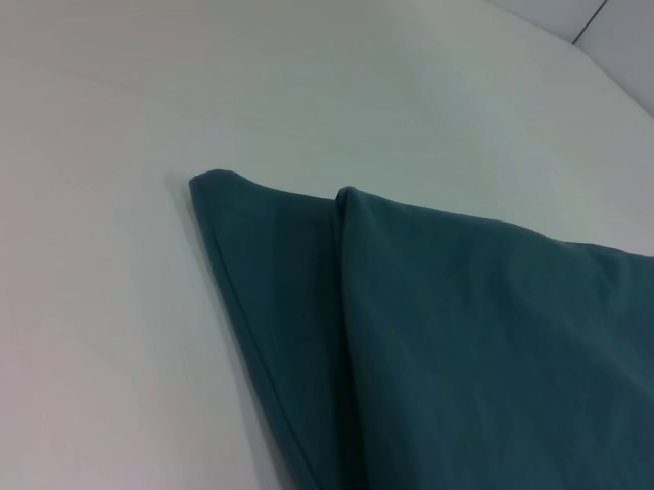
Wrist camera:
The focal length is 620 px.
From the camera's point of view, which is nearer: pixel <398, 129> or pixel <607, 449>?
pixel <607, 449>
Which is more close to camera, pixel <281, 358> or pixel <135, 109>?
pixel <281, 358>
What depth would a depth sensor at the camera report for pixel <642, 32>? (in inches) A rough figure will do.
41 in
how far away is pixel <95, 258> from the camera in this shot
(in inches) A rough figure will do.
10 in
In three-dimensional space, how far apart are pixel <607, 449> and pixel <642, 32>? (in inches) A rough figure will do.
38 in
